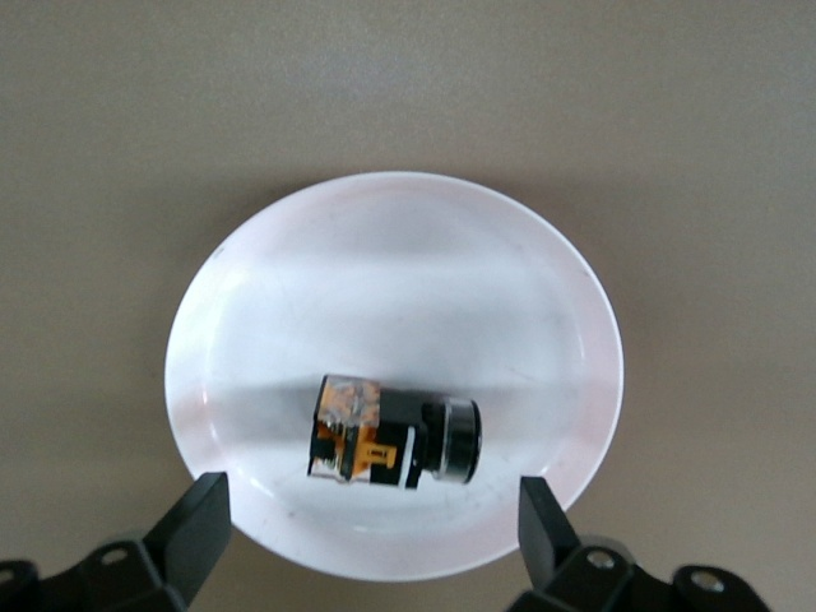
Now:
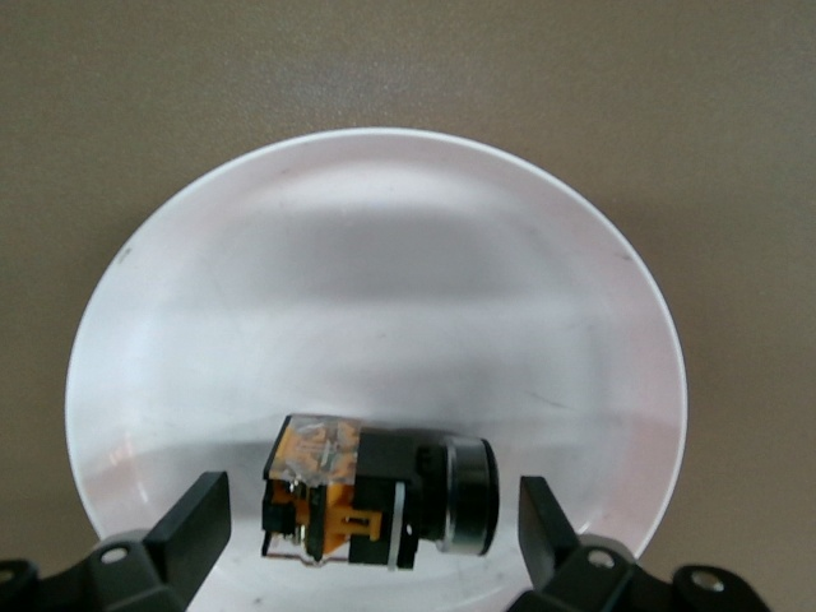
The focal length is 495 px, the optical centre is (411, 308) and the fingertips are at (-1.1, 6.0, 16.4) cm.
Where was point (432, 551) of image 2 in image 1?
[430, 479]
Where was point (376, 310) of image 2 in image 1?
[397, 299]
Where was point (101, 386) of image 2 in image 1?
[188, 348]
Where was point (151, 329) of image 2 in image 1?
[226, 306]
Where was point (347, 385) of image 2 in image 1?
[371, 354]
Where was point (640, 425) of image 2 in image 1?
[590, 394]
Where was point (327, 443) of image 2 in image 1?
[355, 397]
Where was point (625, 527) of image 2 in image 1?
[574, 471]
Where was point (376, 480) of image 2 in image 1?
[393, 425]
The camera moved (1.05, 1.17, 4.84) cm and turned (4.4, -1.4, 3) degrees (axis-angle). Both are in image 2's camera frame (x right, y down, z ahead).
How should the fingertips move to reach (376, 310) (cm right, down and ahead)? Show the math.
Match in image 1: (397, 299)
Lens distortion: small
Without the rotation = (397, 299) rotated by (-4.4, 1.4, -3) degrees = (410, 337)
Parallax in x = 410 - 376 = 34 px
Pixels from centre = 410 - 411 = -1 px
Depth = (focal length * move right - pixels from centre * move ahead) / parallax = (495 * 1.05 - (-1) * 4.84) / 34 = (519.75 - (-4.84)) / 34 = 524.59 / 34 = 15.4 cm
Right of the camera = (x - centre x) * depth / focal length = (376 - 411) * 15.4 / 495 = -1.1 cm
Down from the camera = (y - centre y) * depth / focal length = (310 - 308) * 15.4 / 495 = 0.1 cm
Offset = (right, down, depth) - fingertips = (-1.1, 0.1, 15.4) - (-1.1, 6.0, 16.4) = (0.0, -5.9, -1.0) cm
Between the fingers? no
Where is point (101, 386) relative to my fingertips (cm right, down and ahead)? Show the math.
Match in image 1: (188, 348)
Lens distortion: small
Without the rotation = (188, 348) rotated by (-4.4, 1.4, -3) degrees = (204, 397)
Parallax in x = 204 - 101 = 103 px
Pixels from centre = 204 - 411 = -207 px
Depth = (focal length * move right - pixels from centre * move ahead) / parallax = (495 * 1.05 - (-207) * 4.84) / 103 = (519.75 - (-1001.88)) / 103 = 1521.63 / 103 = 14.8 cm
Right of the camera = (x - centre x) * depth / focal length = (101 - 411) * 14.8 / 495 = -9.3 cm
Down from the camera = (y - centre y) * depth / focal length = (386 - 308) * 14.8 / 495 = 2.3 cm
Offset = (right, down, depth) - fingertips = (-9.3, 2.3, 14.8) - (-1.1, 6.0, 16.4) = (-8.2, -3.7, -1.6) cm
Between the fingers? no
